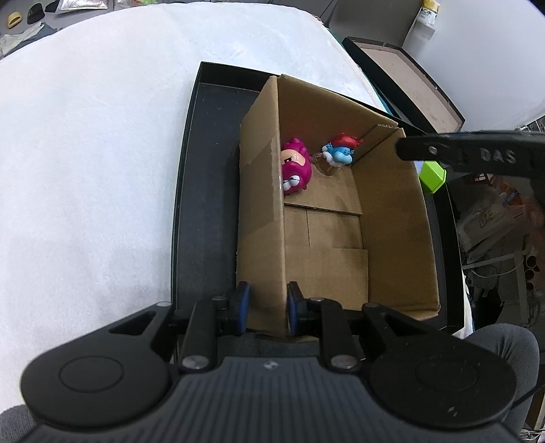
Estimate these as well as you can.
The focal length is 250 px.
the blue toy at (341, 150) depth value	26.3 centimeters
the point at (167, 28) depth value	28.9 centimeters
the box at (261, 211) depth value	16.9 centimeters
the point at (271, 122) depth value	17.0 centimeters
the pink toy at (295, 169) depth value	23.2 centimeters
